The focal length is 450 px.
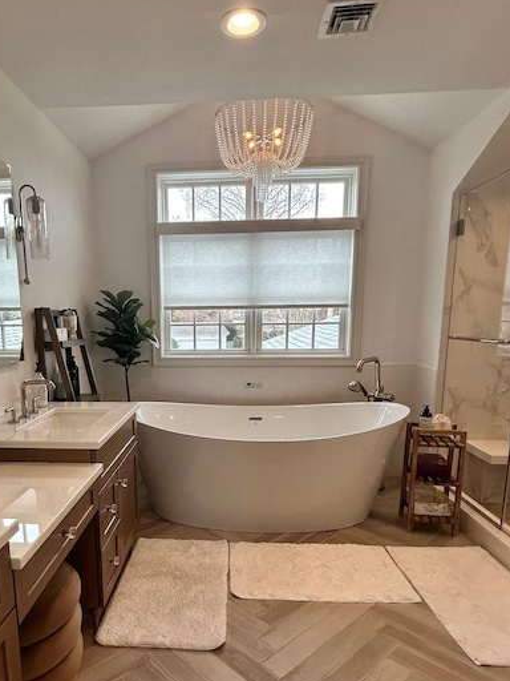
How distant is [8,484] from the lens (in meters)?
1.42

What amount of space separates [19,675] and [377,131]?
4.15m

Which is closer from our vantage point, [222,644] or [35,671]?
[35,671]

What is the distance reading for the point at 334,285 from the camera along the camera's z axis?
407 cm

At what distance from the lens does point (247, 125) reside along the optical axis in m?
3.08

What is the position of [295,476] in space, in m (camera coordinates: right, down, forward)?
(0.24, 0.86, 2.78)

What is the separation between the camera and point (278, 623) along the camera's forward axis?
1943mm

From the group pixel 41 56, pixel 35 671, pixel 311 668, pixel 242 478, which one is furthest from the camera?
pixel 242 478

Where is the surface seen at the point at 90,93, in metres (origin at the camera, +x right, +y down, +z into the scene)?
(-0.88, -1.27, 2.50)

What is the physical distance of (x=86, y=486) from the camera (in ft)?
4.88

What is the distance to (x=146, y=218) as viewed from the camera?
390cm

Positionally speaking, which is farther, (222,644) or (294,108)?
(294,108)

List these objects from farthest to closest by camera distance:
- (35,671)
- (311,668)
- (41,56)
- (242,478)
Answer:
(242,478), (41,56), (311,668), (35,671)

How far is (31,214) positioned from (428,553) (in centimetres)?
295

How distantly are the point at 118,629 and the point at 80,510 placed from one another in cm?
71

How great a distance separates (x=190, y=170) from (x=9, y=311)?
223 centimetres

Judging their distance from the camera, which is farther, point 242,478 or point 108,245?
point 108,245

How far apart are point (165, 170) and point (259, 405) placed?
209cm

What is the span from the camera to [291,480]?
9.11 feet

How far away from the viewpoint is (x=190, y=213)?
4016 mm

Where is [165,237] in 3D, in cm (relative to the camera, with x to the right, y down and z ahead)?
(-79, -84, 396)

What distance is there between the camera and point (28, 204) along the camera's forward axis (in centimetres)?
245

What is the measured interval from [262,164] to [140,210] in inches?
56.9
